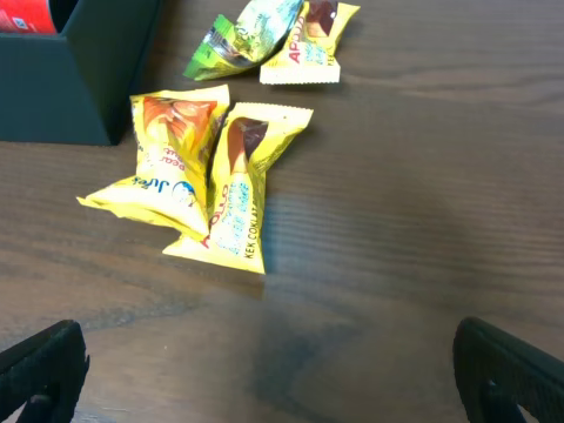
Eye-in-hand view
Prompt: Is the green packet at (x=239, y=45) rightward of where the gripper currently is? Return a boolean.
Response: false

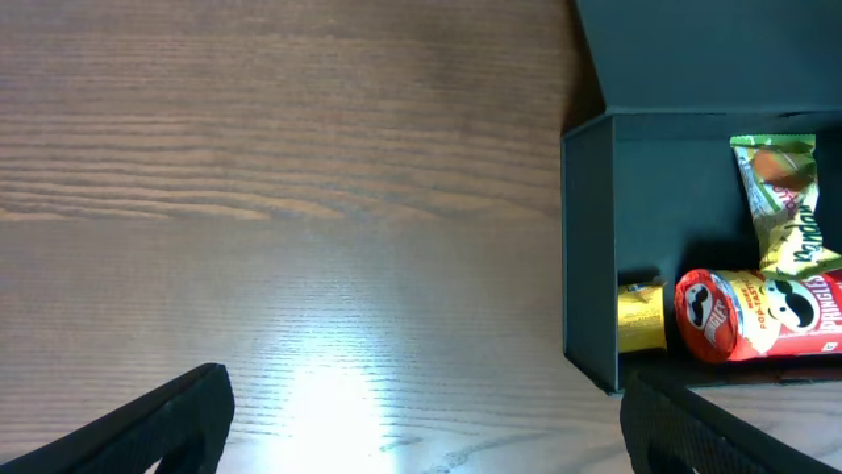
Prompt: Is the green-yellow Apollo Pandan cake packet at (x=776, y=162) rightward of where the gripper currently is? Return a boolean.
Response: true

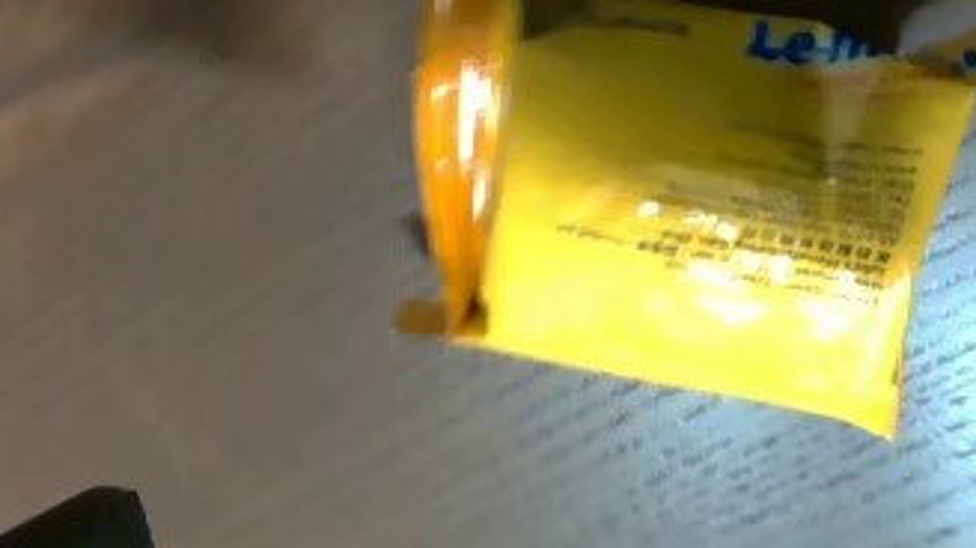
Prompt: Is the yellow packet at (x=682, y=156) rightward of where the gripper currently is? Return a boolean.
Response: true

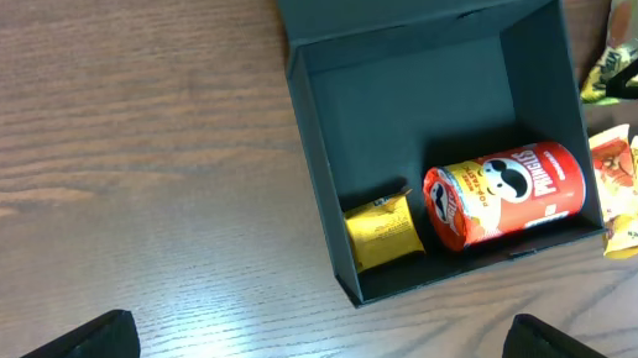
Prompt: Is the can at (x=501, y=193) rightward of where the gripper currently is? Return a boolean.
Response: true

